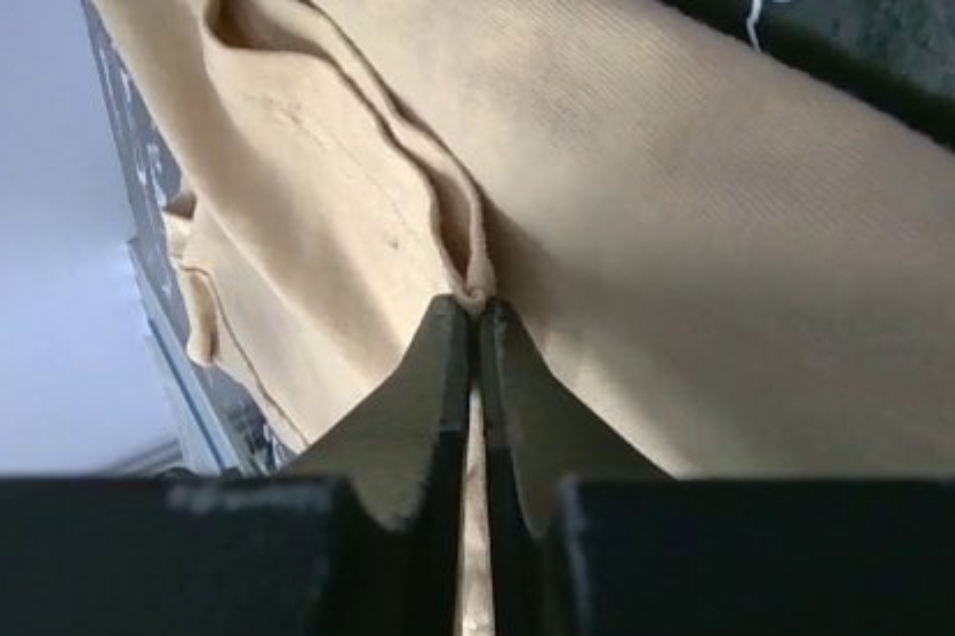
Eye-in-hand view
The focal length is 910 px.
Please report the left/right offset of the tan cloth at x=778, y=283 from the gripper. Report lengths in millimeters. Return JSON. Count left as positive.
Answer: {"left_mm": -33}
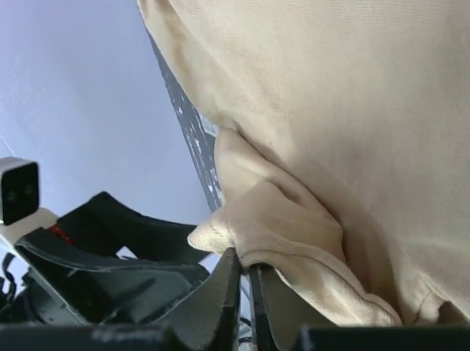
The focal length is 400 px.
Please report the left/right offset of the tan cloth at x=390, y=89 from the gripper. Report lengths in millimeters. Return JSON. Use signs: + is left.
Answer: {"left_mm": -41}
